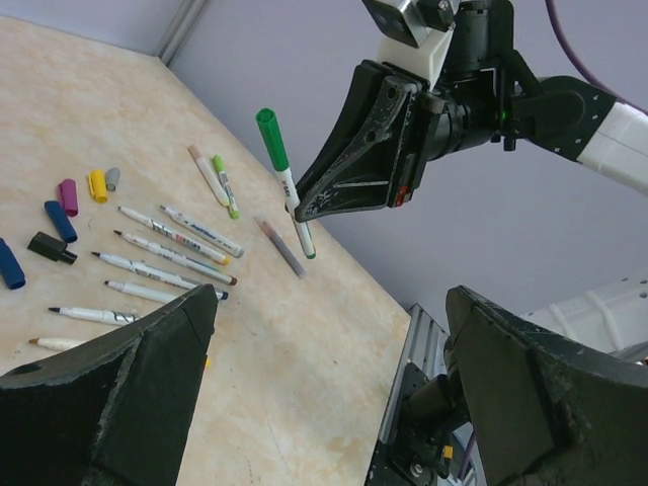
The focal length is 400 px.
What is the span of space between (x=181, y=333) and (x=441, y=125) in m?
0.268

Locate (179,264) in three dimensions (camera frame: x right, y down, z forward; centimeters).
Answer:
(-15.7, 2.2, 41.5)

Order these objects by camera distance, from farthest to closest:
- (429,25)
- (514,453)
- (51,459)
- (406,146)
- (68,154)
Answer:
1. (68,154)
2. (406,146)
3. (429,25)
4. (514,453)
5. (51,459)

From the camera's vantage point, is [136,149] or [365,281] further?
[365,281]

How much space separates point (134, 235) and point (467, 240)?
0.570m

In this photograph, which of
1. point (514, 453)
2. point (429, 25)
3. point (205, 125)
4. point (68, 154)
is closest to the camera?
point (514, 453)

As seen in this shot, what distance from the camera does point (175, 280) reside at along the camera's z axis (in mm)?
386

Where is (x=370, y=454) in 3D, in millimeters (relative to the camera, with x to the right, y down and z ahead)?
(43, 223, 416)

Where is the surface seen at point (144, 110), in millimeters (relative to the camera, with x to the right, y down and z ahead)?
(-278, -200, 590)

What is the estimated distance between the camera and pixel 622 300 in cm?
39.5

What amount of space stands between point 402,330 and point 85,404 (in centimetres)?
64.0

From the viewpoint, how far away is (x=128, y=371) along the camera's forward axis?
8.6cm

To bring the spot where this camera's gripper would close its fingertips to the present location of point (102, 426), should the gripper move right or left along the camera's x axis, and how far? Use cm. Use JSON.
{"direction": "left", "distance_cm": 4.5}

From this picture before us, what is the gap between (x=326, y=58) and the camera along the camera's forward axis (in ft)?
2.406

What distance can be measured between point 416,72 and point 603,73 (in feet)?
1.696

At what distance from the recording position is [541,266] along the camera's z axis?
71.3cm

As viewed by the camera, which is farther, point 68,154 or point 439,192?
point 439,192

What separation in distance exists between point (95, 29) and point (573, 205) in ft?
2.855

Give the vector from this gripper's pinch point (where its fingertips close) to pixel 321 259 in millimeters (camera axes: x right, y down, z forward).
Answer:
(-14, 7, 504)

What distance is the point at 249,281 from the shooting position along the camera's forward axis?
1.572ft

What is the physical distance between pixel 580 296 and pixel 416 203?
14.36 inches

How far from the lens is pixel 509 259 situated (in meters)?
0.726

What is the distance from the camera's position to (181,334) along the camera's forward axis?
0.116 m

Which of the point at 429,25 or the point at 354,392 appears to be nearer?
the point at 429,25

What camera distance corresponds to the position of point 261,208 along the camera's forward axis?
0.633 metres

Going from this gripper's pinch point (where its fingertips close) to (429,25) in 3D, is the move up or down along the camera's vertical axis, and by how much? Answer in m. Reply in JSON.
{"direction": "up", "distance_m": 0.165}

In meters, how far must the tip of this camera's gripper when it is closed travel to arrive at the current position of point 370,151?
0.179
